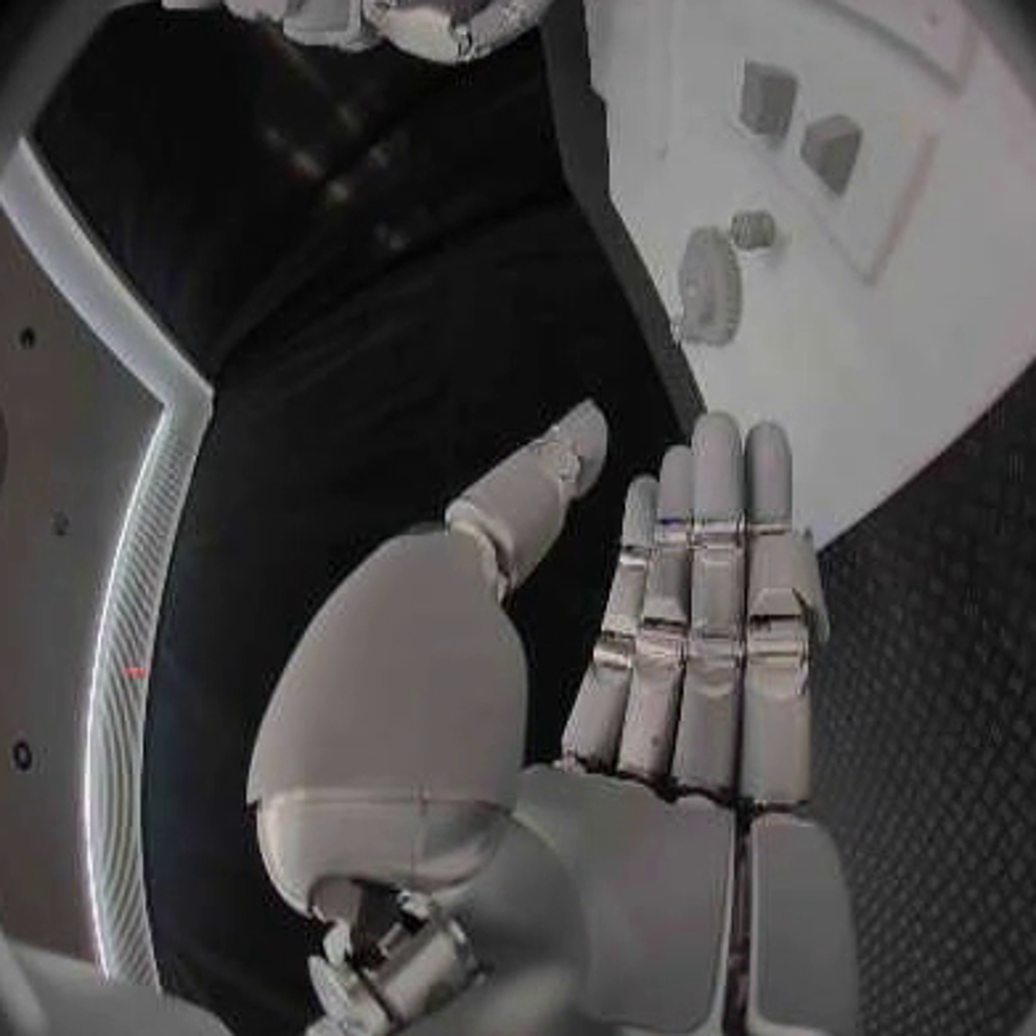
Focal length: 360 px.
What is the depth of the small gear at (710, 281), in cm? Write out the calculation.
True span ≈ 5.9 cm
Edge pixels: (710, 229), (710, 343)
Span in the image = 343 - 229 = 114 px
Distance = focal length · true span / span in the image = 360 · 5.9 / 114 = 18.6 cm
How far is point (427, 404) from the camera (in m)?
0.971
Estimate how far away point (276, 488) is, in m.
1.050
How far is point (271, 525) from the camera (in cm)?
100.7
